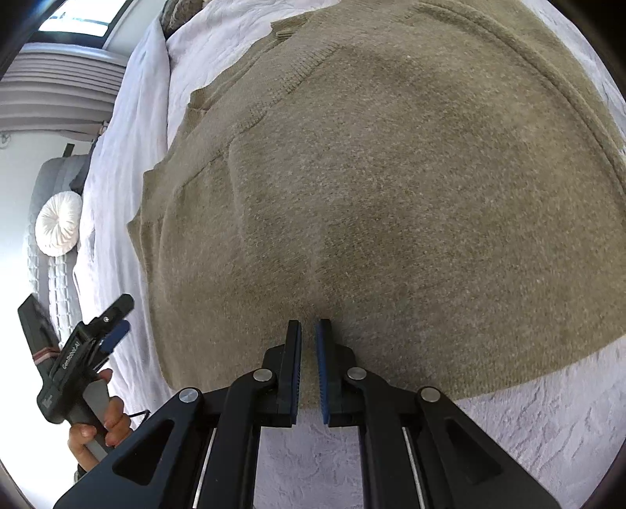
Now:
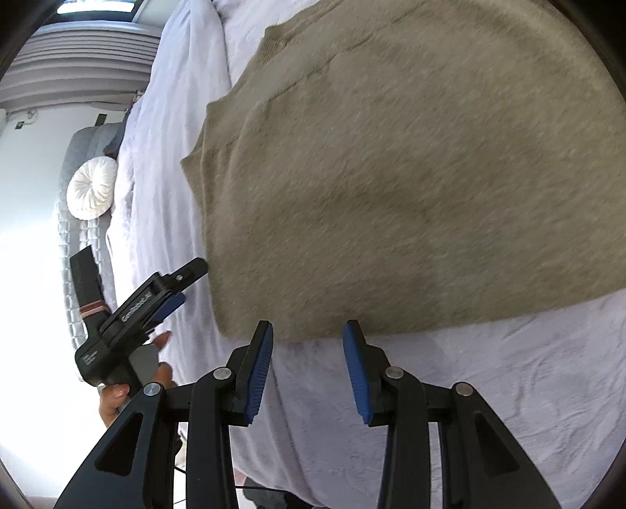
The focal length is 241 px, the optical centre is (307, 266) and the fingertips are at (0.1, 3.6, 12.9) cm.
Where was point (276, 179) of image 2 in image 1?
[189, 267]
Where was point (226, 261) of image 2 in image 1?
[165, 328]
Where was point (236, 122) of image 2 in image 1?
[164, 199]
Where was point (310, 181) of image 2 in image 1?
[211, 276]
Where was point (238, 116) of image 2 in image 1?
[165, 193]
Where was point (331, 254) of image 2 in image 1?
[232, 338]
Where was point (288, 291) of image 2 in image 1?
[208, 363]
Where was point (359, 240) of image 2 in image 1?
[250, 330]
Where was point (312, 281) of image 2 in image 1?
[221, 359]
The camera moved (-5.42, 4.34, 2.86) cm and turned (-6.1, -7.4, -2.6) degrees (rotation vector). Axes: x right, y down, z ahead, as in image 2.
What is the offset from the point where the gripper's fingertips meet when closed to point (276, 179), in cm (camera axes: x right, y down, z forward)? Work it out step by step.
Match in image 1: (189, 267)
Lens distortion: too large to triangulate
Depth: about 16.8 cm
Right of the camera: about -2.3 cm
Down from the camera: about -6.4 cm
Offset = (right, down, depth) - fingertips = (-2.3, -6.4, 16.8) - (0.1, 3.6, 12.9) = (-2.4, -10.0, 3.9) cm
Would closing now pinch that exact spot? no
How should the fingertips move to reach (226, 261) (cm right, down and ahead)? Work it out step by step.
Match in image 1: (165, 328)
Lens distortion: too large to triangulate
Depth: about 21.2 cm
Right of the camera: about -7.5 cm
Down from the camera: about -0.4 cm
Offset = (right, down, depth) - fingertips = (-7.5, -0.4, 21.2) - (0.1, 3.6, 12.9) = (-7.6, -4.0, 8.3) cm
Would closing now pinch that exact spot? no
